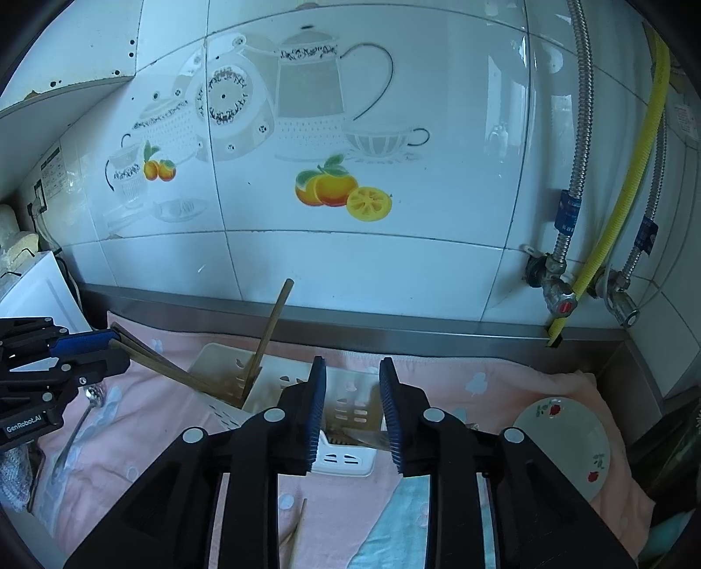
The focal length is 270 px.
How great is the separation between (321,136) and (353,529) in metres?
0.416

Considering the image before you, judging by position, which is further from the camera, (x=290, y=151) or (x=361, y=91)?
(x=290, y=151)

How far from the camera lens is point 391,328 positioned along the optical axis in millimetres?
328

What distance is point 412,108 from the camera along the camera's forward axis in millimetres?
196

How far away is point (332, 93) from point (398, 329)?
0.274m

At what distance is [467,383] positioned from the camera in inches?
13.61

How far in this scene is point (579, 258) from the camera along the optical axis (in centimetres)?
24.5

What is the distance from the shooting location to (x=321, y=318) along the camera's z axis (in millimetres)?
342

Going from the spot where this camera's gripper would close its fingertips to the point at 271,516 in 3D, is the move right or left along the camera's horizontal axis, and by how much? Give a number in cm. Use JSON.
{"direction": "left", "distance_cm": 2.0}

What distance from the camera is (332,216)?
10.84 inches

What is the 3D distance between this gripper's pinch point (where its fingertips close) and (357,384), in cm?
12.5

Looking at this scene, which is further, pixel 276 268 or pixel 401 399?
pixel 276 268

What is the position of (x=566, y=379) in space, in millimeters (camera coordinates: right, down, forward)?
(332, 125, 301)

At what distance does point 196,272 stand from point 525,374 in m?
0.498

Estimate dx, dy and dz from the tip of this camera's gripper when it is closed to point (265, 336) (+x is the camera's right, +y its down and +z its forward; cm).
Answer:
(-7.7, -0.1, 10.4)

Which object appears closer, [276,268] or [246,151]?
[246,151]

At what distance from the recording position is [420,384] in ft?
1.147

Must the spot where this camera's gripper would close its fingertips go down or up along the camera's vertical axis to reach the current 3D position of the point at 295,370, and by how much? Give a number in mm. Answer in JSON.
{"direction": "down", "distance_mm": 35}

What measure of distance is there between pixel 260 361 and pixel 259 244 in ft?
0.462

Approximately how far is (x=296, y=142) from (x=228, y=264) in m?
0.185

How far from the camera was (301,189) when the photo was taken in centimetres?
26.0

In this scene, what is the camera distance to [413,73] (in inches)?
6.84

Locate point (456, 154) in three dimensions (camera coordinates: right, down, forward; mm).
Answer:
(101, -136, 215)

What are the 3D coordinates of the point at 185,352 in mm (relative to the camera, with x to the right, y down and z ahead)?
(-274, 91, 383)

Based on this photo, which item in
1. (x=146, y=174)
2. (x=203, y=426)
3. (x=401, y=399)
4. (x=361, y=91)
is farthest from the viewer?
(x=203, y=426)

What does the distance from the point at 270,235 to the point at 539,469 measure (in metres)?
0.311

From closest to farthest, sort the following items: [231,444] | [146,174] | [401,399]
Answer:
[231,444]
[401,399]
[146,174]
